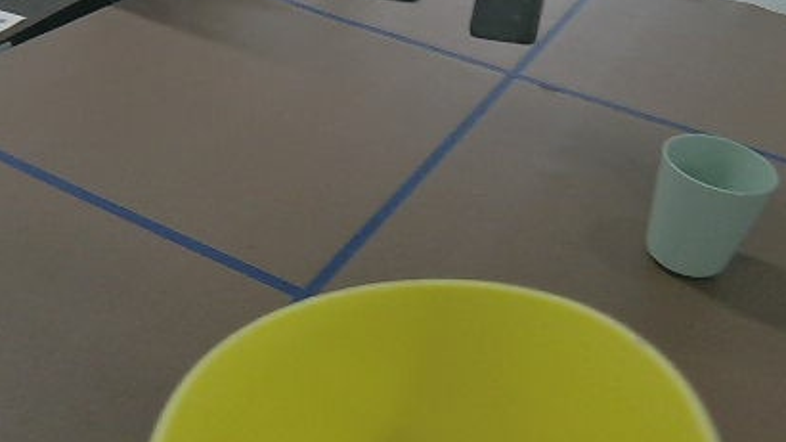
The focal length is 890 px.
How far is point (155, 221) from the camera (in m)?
0.621
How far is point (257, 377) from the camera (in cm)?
15.7
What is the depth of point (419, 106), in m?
0.806
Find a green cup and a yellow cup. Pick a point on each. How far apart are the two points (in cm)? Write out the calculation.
Green cup: at (729, 180), depth: about 64.6 cm
Yellow cup: at (396, 429), depth: about 16.6 cm
Difference in the image plane: about 26.0 cm
Depth difference = 64.6 - 16.6 = 48.0 cm
Distance = sqrt(difference in the image plane^2 + depth difference^2) = sqrt(26.0^2 + 48.0^2) = 54.6 cm
